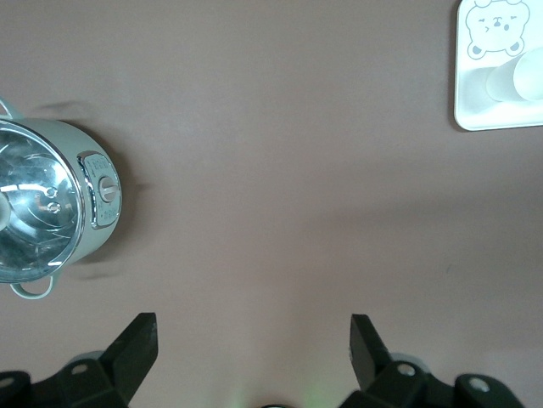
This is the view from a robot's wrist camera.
Tell me the distance between the spot at (37,368) and the spot at (144,40). In cm, please.
Approximately 68.1 centimetres.
Judging by depth only, is the spot at (144,40) nearer to the viewer than the spot at (451,286)?
Yep.
Please verify whether the lens is less than 100 centimetres from the spot at (473,158).
Yep.
dist the spot at (400,28) to the spot at (473,158) in cm?
Approximately 25.9 centimetres.
please estimate depth for the spot at (104,104)
In cm, please.
Approximately 56.9 centimetres.
Is the spot at (37,368) less than 30 centimetres out from the lens?
Nope.
